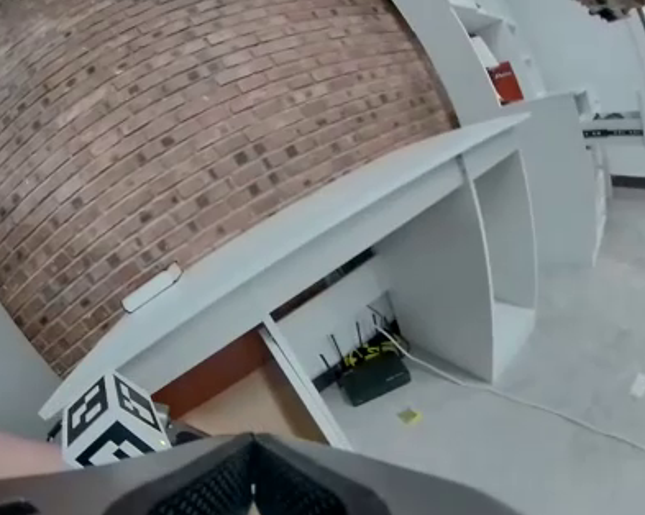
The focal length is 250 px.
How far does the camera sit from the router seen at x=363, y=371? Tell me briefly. Estimated at 0.947 m.
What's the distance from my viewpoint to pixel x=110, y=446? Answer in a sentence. The camera is 0.100 m from pixel x=110, y=446.
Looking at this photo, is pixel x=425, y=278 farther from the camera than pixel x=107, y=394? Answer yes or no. yes
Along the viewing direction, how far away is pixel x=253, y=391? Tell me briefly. Roughly 0.399 m.
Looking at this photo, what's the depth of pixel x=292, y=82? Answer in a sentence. It's about 0.896 m away.
